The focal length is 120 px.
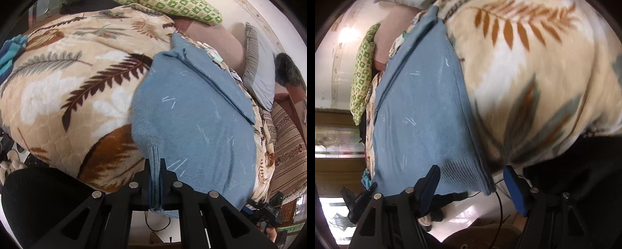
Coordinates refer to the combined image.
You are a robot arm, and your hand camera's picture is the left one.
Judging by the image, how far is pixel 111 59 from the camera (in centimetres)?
19.6

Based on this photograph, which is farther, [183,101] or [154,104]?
[183,101]

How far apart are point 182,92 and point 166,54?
0.133 m

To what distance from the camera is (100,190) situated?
0.153 meters

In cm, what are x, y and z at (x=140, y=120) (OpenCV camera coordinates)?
(-1.9, -1.7, 16.9)

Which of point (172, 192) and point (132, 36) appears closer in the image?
point (172, 192)

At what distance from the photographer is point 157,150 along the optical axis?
11.1 cm

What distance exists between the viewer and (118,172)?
153 millimetres

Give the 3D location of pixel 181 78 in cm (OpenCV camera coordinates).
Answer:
(6.4, -12.4, 24.8)

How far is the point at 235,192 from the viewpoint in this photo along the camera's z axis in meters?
0.222

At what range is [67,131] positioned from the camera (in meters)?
0.134

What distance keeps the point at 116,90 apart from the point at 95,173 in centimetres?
13.4

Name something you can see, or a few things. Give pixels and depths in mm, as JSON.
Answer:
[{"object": "leaf-print blanket", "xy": [67, 86], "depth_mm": 144}, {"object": "blue knit garment", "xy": [192, 114], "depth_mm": 227}]

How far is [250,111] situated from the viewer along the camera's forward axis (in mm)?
386

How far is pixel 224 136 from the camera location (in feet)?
0.837

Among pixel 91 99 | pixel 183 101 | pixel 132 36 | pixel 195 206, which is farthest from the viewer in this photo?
pixel 132 36

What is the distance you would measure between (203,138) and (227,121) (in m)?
0.132
